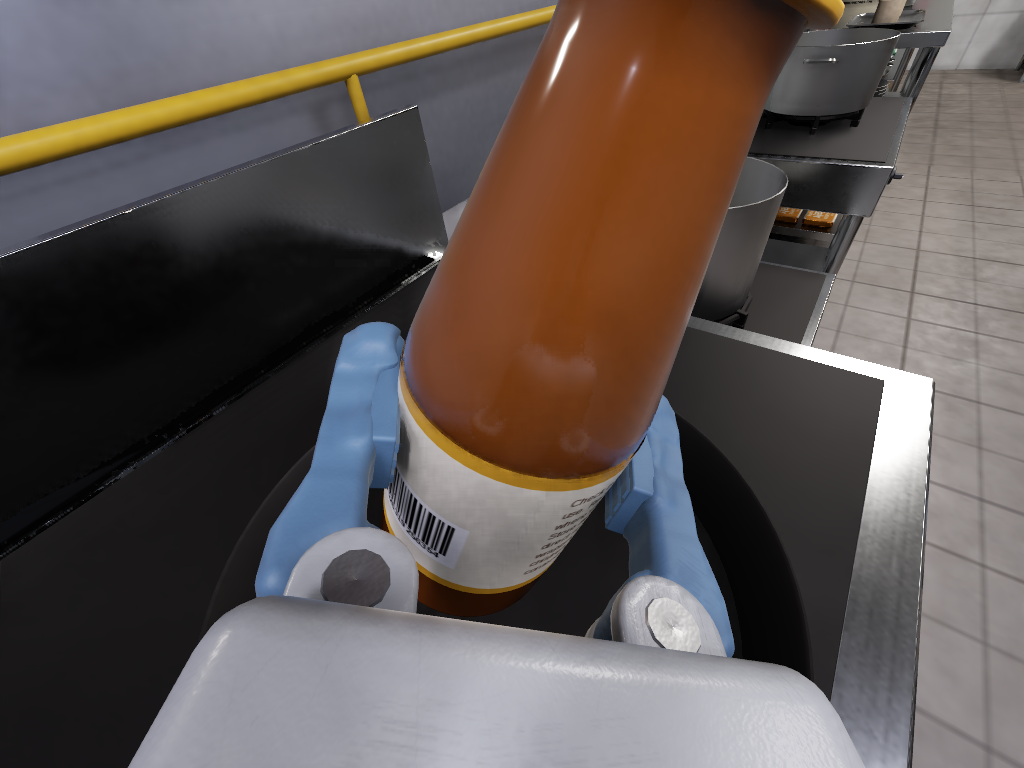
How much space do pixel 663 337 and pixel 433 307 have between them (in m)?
0.041

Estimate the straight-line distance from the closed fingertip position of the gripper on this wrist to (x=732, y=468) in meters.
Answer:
0.183

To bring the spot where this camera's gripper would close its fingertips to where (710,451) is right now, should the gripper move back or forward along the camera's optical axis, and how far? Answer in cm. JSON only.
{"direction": "forward", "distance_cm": 13.5}

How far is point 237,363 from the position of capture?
492mm

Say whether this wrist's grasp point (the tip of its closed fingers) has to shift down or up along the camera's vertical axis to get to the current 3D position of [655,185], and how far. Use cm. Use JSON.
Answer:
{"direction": "up", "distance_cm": 2.7}

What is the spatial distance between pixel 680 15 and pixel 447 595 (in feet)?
0.424

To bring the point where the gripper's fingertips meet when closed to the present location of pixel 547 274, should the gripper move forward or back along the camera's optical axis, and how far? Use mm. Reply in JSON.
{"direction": "back", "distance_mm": 62}

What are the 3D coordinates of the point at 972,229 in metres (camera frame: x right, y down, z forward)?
(2.208, -0.741, 2.013)

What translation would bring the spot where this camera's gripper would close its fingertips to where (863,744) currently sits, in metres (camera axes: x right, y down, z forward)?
(0.194, 0.198, 0.108)

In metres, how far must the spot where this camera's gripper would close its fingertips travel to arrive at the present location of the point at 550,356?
0.057

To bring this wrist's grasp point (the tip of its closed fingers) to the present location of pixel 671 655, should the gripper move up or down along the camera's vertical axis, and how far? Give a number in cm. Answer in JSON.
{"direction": "down", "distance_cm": 3.1}

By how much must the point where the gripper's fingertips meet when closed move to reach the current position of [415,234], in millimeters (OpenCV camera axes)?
(-147, -229, 517)

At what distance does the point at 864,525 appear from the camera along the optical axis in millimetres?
315

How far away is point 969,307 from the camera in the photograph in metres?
1.624

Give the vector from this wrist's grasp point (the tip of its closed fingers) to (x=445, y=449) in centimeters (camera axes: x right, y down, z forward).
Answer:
(-1.3, 1.2, -4.1)

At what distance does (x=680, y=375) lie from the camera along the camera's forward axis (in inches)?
17.43

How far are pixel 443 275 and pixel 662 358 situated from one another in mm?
42

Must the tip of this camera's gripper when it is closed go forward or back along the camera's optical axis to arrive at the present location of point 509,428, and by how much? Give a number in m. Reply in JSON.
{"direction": "back", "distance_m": 0.050}

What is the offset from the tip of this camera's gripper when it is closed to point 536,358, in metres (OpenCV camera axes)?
(0.004, -0.005, -0.056)

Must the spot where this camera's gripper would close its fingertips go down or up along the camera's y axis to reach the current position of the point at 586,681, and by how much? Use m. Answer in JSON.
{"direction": "down", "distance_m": 0.030}
